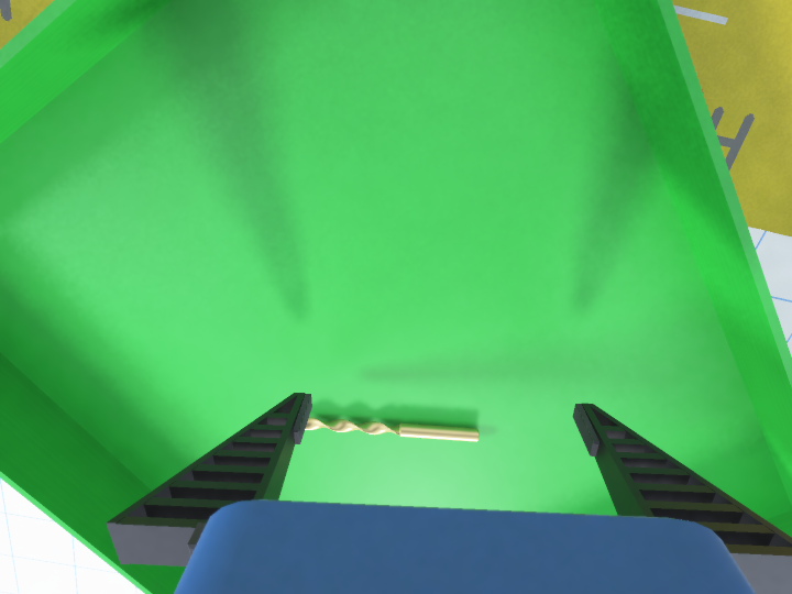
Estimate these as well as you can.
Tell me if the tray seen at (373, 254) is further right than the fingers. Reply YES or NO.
NO
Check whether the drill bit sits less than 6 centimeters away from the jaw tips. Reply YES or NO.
YES
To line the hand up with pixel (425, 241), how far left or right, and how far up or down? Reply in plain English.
0.6 centimeters left and 4.8 centimeters up in the gripper's own frame.
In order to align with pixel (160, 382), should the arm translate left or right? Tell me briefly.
Left, no doubt.
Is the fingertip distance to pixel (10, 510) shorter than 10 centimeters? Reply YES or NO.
NO
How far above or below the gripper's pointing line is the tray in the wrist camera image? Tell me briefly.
About 4.4 centimeters up.
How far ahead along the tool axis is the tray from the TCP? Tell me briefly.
1.4 centimeters from the fingertips.
